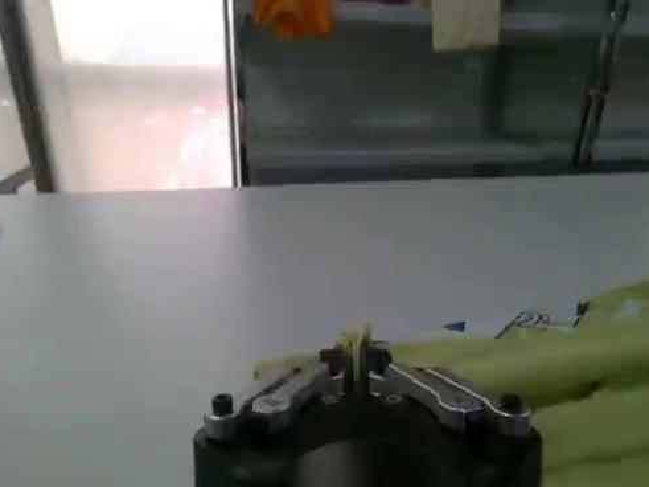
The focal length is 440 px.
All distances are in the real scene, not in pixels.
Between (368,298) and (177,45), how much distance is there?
4.903 feet

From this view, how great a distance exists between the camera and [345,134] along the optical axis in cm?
141.9

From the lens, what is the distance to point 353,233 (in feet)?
1.493

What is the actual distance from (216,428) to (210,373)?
0.414ft

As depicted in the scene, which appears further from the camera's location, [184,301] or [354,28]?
[354,28]

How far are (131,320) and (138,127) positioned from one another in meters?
1.495

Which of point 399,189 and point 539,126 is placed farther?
point 539,126

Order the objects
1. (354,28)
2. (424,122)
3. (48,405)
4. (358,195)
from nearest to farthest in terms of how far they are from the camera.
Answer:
(48,405) → (358,195) → (354,28) → (424,122)

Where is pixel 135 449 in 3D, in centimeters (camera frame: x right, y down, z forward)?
(-8.5, 9.3, 19.5)

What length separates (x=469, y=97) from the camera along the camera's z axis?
5.250ft

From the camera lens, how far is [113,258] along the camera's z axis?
1.259ft

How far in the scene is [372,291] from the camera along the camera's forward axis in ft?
1.101

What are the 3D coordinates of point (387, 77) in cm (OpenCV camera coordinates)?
(21.9, -57.1, 150.7)

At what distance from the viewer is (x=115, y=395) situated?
0.227 m

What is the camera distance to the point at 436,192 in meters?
0.611

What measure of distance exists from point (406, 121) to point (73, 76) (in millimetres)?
1177

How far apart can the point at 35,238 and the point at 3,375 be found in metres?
0.223

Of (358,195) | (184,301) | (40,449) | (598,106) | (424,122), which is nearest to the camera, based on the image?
(40,449)

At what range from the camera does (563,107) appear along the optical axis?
65.71 inches

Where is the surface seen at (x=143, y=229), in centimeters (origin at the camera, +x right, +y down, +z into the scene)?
(-18.7, -1.4, 45.1)

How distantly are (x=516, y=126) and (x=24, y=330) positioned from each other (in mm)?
1711

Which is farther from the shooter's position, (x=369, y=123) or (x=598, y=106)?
(x=369, y=123)

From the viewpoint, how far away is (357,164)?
46.93 inches
